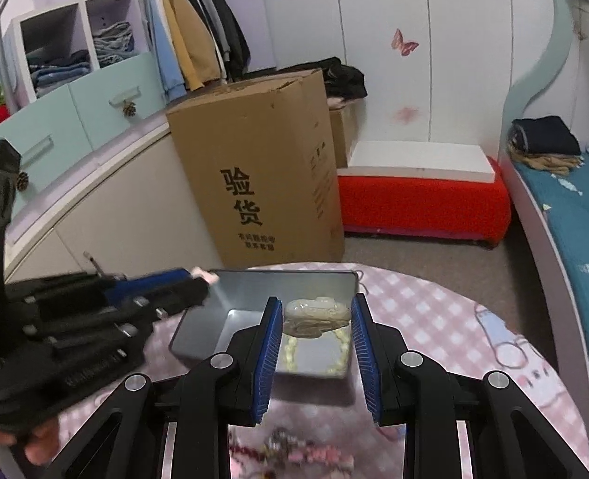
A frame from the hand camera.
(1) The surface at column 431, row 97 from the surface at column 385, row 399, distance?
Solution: About 1433 mm
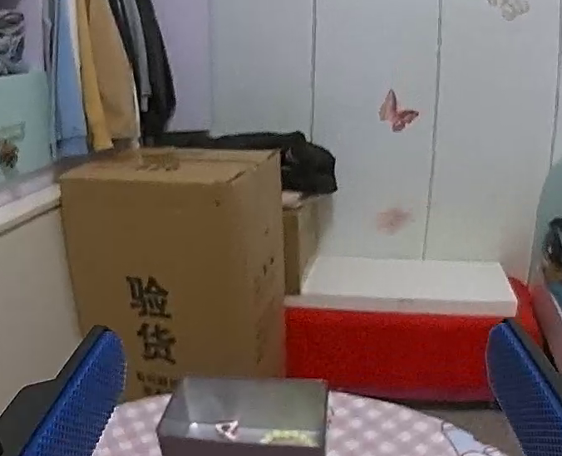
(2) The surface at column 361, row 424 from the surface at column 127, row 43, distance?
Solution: About 1270 mm
